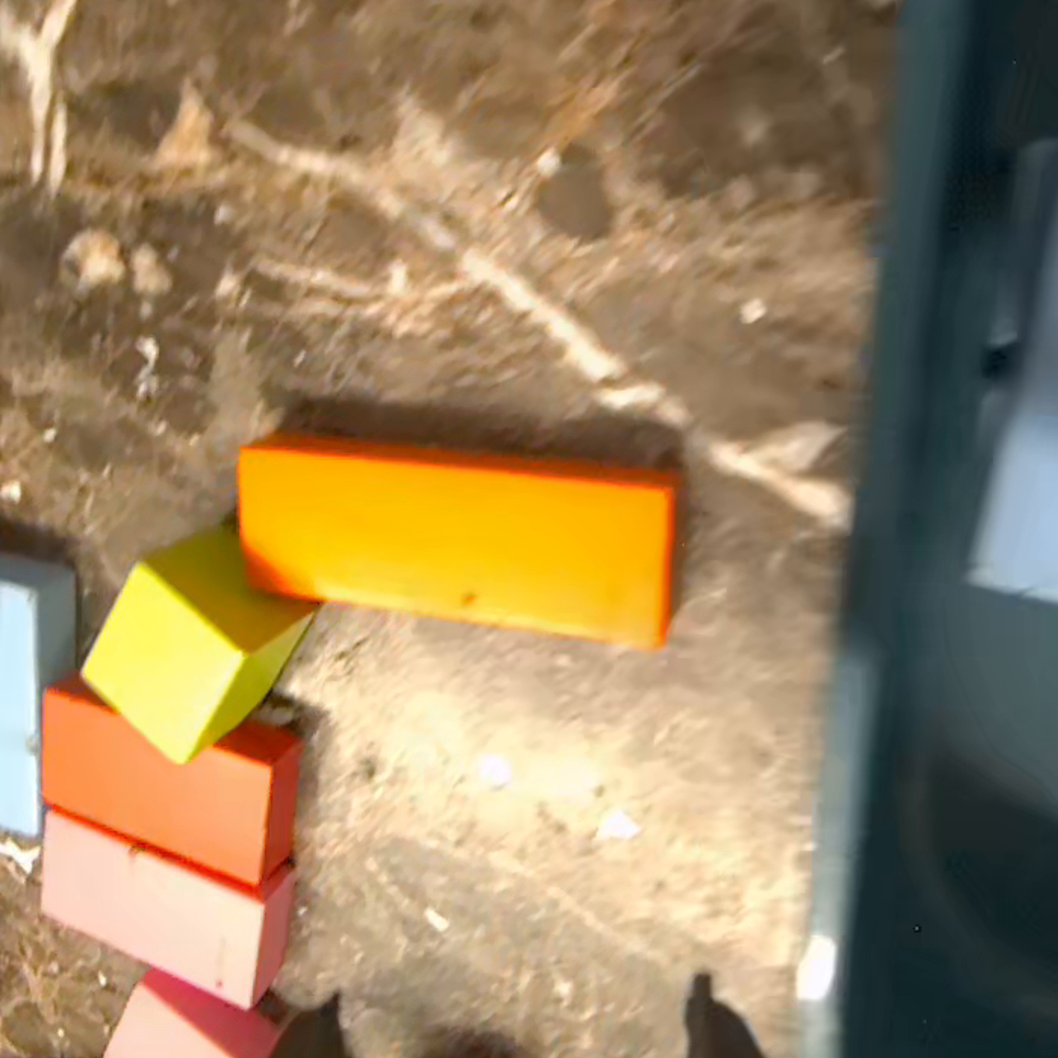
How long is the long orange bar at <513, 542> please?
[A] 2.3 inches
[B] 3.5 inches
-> B
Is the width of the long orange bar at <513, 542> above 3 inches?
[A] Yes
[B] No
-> B
